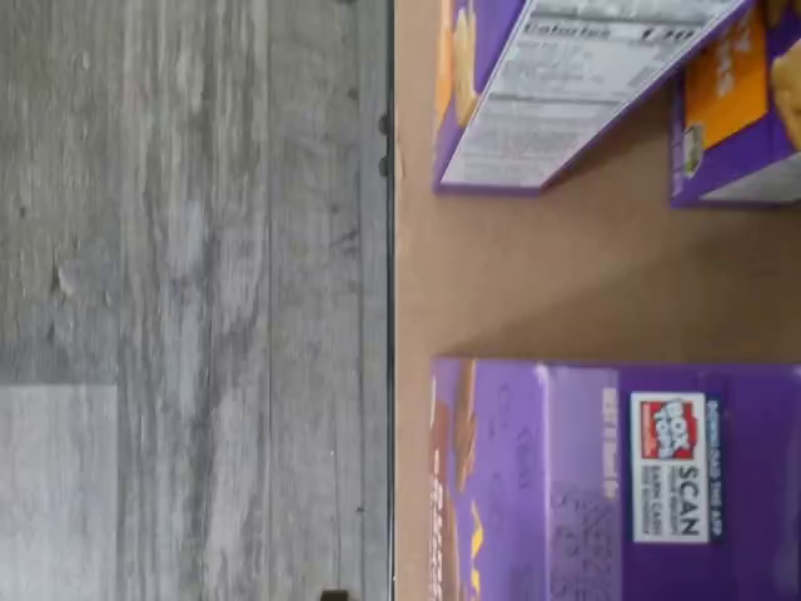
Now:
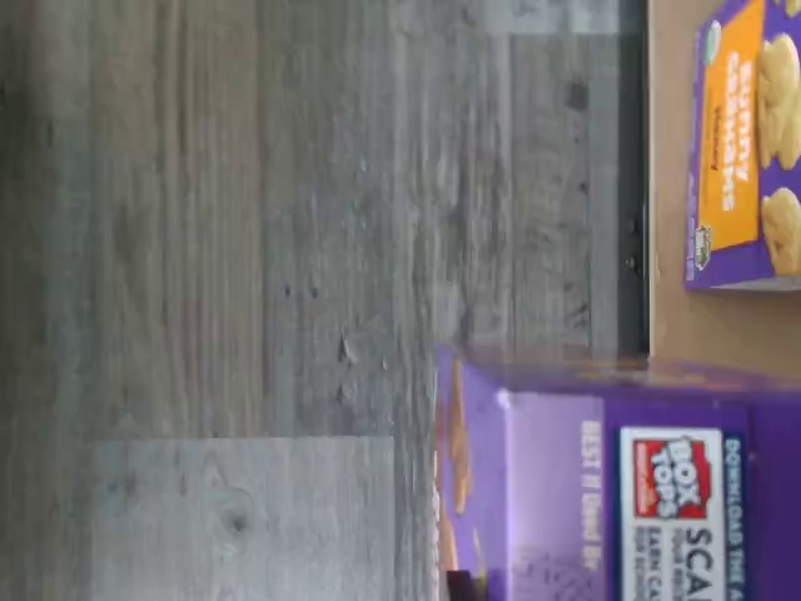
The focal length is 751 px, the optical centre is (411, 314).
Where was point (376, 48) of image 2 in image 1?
out of view
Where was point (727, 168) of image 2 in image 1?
[444, 21]
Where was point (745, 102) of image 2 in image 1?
out of view
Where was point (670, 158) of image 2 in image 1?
[415, 37]
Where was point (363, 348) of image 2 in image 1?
[82, 279]
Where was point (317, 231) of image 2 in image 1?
[27, 136]
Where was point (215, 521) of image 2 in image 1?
out of view
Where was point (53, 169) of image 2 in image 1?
out of view
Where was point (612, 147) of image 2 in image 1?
[385, 48]
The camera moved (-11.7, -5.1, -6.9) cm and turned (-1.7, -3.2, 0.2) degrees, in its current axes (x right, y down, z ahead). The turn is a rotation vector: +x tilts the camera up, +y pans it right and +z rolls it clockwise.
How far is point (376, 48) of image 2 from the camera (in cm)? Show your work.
Same point in image 1: out of view, so can't triangulate
Depth by eye ≈ 46.9 cm
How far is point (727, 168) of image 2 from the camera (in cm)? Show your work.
Same point in image 1: (444, 21)
Lens distortion: small
Corrected for the turn = (444, 21) rotated by (1.7, 3.2, -0.2) degrees = (486, -6)
Shift in x = 486 - 727 = -241 px
Pixels from centre = 486 - 411 = 75 px
Depth = (focal length * move right - pixels from centre * move ahead) / shift = (751 * (-11.7) - 75 * (-6.9)) / (-241) = (-8786.7 - (-517.5)) / (-241) = -8269.2 / (-241) = 34.3 cm
